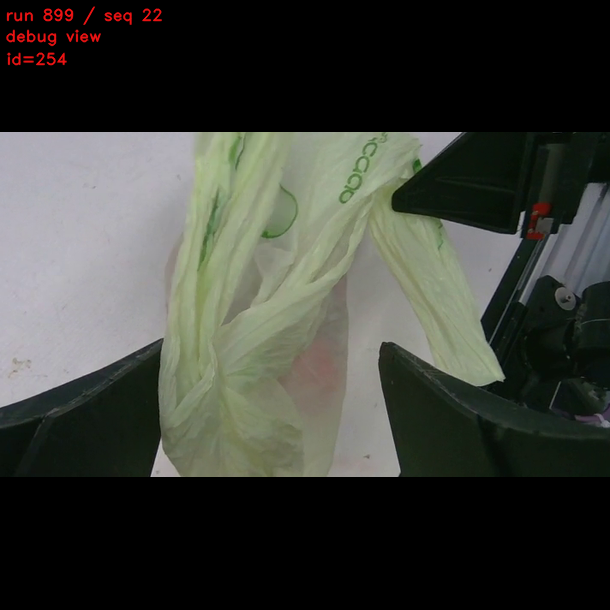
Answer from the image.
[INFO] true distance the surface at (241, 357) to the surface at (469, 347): 0.153 m
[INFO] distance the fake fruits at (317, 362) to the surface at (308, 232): 0.198 m
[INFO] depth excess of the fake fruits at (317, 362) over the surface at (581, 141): 0.205 m
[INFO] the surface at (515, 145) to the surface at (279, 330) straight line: 0.157 m
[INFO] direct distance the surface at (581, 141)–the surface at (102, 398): 0.213 m
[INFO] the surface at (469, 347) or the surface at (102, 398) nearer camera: The surface at (102, 398)
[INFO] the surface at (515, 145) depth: 0.197 m
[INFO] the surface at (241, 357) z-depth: 0.156 m
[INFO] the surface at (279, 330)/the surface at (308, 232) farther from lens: The surface at (308, 232)
